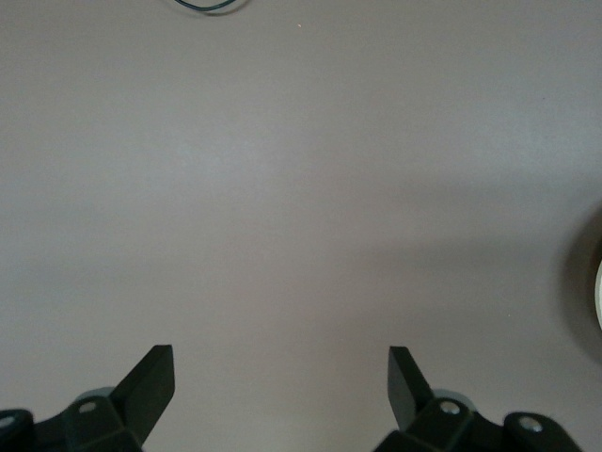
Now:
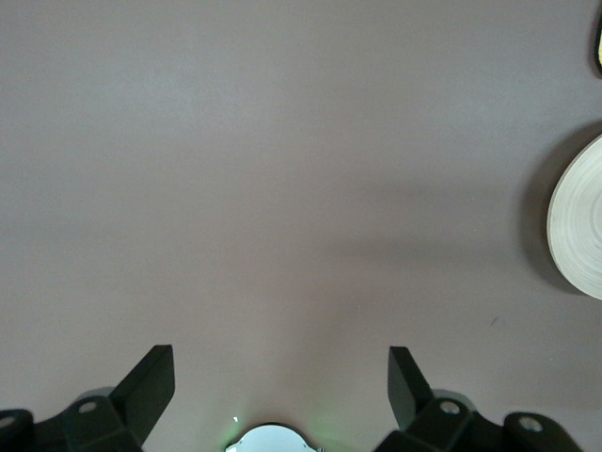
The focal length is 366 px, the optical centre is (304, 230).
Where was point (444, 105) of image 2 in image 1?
[453, 185]
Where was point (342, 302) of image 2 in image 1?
[365, 405]
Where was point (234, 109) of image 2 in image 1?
[228, 210]
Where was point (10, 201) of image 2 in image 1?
[16, 318]
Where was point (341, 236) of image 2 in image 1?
[355, 333]
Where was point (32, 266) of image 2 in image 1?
[38, 382]
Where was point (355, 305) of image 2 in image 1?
[379, 408]
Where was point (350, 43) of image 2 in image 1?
[342, 132]
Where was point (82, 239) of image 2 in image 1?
[86, 352]
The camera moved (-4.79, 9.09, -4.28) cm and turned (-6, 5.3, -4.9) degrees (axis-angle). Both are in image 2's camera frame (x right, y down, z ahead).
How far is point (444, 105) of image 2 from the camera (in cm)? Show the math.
In image 1: (453, 185)
Lens distortion: small
Corrected for the turn = (453, 185) rotated by (6, -5.3, 4.9) degrees = (422, 159)
Shift in y = 159 - 105 = 54 px
Pixels from centre = 159 - 230 = -71 px
Depth = (focal length · move down - pixels from centre · move ahead) / shift = (366 · 9.09 - (-71) · (-4.28)) / 54 = (3326.94 - 303.88) / 54 = 3023.06 / 54 = 56.0 cm
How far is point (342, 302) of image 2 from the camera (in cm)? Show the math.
In image 1: (365, 405)
Lens distortion: small
Corrected for the turn = (365, 405) rotated by (6, -5.3, 4.9) degrees = (316, 362)
Shift in y = 362 - 302 = 60 px
Pixels from centre = 362 - 230 = 132 px
Depth = (focal length · move down - pixels from centre · move ahead) / shift = (366 · 9.09 - 132 · (-4.28)) / 60 = (3326.94 - (-564.96)) / 60 = 3891.9 / 60 = 64.9 cm
